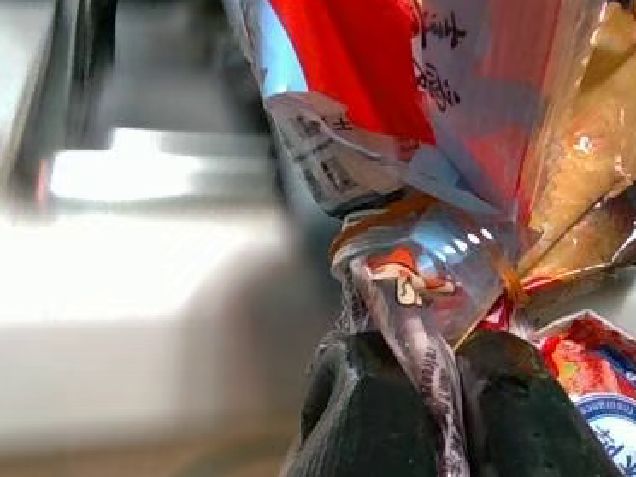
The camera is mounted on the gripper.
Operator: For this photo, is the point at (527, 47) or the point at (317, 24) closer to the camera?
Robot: the point at (527, 47)
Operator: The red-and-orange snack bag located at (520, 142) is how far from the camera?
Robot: 8.7 cm
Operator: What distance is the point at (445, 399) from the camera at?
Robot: 7.5 cm
